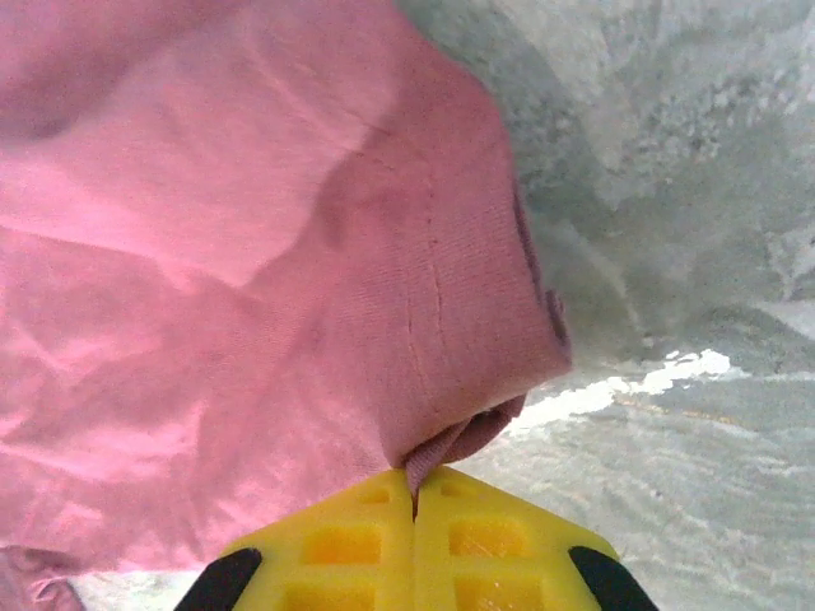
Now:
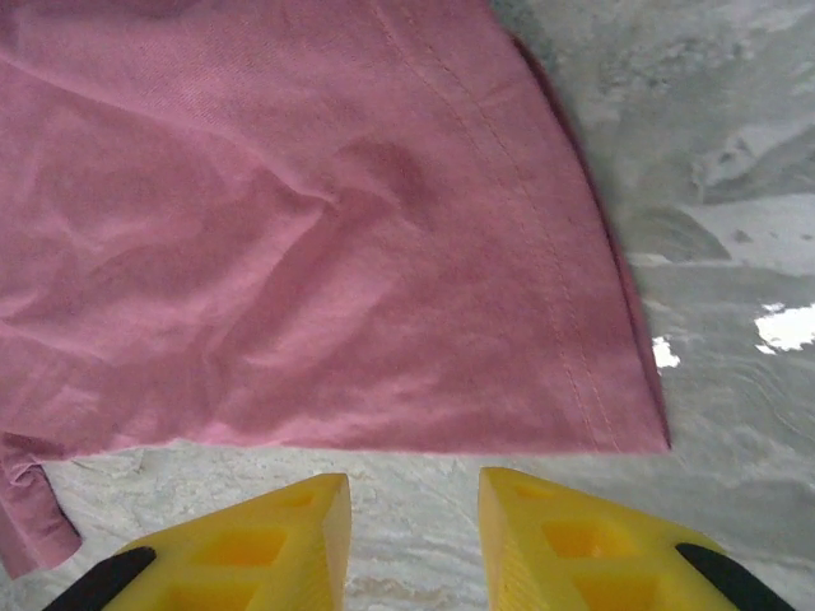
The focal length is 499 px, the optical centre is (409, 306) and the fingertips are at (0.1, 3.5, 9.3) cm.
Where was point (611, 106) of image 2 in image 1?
[640, 178]
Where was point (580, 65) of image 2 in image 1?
[589, 128]
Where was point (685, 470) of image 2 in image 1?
out of view
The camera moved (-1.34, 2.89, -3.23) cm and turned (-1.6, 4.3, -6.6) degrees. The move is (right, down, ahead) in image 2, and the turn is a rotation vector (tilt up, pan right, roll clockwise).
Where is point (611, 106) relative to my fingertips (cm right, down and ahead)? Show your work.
Match in image 1: (640, 178)
Lens distortion: small
With the camera's turn undone = (640, 178) rotated by (1.6, -4.3, 6.6) degrees = (611, 192)
Disparity in y = 192 − 106 = 86 px
Pixels from centre = 192 − 306 = -114 px
Depth = (focal length × move down − pixels from centre × move ahead) ÷ disparity = (499 × 2.89 − (-114) × (-3.23)) ÷ 86 = (1442.11 − 368.22) ÷ 86 = 1073.89 ÷ 86 = 12.5 cm
Right of the camera = (x − centre x) × depth ÷ focal length = (611 − 409) × 12.5 ÷ 499 = 5.1 cm
Down from the camera = (y − centre y) × depth ÷ focal length = (106 − 306) × 12.5 ÷ 499 = -5.0 cm
Offset = (right, down, depth) − fingertips = (5.1, -5.0, 12.5) − (0.1, 3.5, 9.3) = (5.0, -8.5, 3.2) cm
Between the fingers? no
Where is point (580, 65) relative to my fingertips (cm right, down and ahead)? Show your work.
Match in image 1: (589, 128)
Lens distortion: small
With the camera's turn undone = (589, 128) rotated by (1.6, -4.3, 6.6) degrees = (569, 136)
Disparity in y = 136 − 65 = 71 px
Pixels from centre = 136 − 306 = -170 px
Depth = (focal length × move down − pixels from centre × move ahead) ÷ disparity = (499 × 2.89 − (-170) × (-3.23)) ÷ 71 = (1442.11 − 549.1) ÷ 71 = 893.01 ÷ 71 = 12.6 cm
Right of the camera = (x − centre x) × depth ÷ focal length = (580 − 409) × 12.6 ÷ 499 = 4.3 cm
Down from the camera = (y − centre y) × depth ÷ focal length = (65 − 306) × 12.6 ÷ 499 = -6.1 cm
Offset = (right, down, depth) − fingertips = (4.3, -6.1, 12.6) − (0.1, 3.5, 9.3) = (4.2, -9.6, 3.3) cm
Between the fingers? no
